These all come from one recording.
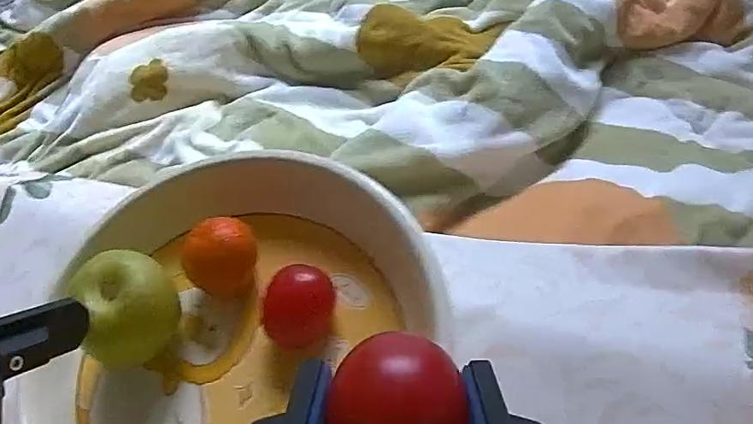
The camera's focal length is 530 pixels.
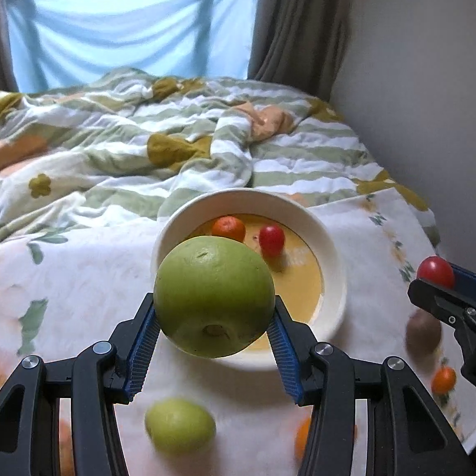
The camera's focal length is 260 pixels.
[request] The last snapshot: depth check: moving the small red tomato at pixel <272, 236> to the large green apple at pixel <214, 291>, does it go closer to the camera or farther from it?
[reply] closer
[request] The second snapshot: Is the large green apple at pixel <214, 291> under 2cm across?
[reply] no
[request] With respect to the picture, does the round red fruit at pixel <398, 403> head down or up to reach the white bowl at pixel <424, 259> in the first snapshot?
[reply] up
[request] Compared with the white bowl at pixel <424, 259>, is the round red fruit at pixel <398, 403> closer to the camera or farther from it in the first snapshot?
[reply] closer
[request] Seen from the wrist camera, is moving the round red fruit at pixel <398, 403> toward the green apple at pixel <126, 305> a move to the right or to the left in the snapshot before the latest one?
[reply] left
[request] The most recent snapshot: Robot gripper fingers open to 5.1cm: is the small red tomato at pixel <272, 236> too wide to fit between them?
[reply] no
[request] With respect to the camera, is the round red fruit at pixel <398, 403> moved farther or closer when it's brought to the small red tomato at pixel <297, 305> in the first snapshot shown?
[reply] farther
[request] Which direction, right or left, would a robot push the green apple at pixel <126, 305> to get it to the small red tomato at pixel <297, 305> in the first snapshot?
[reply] right
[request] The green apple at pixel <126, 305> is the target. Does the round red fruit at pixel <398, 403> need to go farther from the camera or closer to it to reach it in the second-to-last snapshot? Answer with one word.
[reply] farther
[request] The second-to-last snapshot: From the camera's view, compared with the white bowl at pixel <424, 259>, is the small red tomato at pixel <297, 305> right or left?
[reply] left
